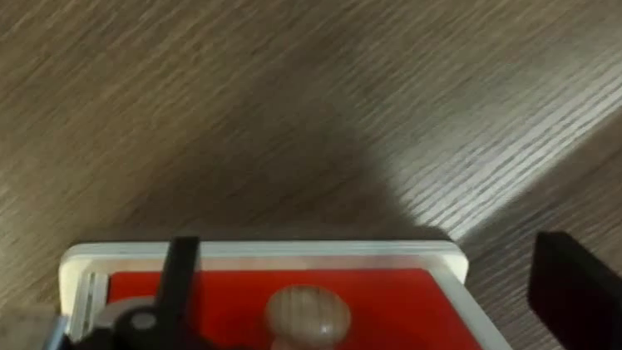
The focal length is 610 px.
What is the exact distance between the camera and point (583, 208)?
0.244 metres

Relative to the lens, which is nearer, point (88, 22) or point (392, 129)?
point (88, 22)

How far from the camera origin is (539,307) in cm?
16.2

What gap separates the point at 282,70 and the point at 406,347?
9.5 centimetres

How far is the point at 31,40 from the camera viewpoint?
17.9cm

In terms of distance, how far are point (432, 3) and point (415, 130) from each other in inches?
1.69

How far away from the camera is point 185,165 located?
20.7 centimetres

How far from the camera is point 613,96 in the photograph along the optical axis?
224 millimetres

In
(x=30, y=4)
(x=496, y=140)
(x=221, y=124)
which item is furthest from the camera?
(x=496, y=140)

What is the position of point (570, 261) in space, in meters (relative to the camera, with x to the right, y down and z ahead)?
(0.060, 0.020, 0.146)

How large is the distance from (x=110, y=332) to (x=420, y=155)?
0.137m

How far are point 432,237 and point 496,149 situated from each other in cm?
4.1

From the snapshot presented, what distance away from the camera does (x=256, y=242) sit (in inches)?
8.78

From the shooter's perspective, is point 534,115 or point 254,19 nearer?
point 254,19

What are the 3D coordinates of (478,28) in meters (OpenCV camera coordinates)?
(0.054, -0.047, 0.204)

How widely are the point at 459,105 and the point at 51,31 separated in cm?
13.5

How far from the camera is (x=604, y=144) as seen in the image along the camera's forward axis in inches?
9.16

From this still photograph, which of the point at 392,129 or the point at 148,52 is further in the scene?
the point at 392,129

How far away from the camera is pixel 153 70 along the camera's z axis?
190 millimetres

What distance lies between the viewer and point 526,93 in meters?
0.218

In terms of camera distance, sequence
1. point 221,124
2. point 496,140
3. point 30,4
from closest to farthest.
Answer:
1. point 30,4
2. point 221,124
3. point 496,140

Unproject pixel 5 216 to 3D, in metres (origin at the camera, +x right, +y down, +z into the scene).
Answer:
(-0.105, 0.014, 0.203)

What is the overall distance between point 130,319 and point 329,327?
0.082 m
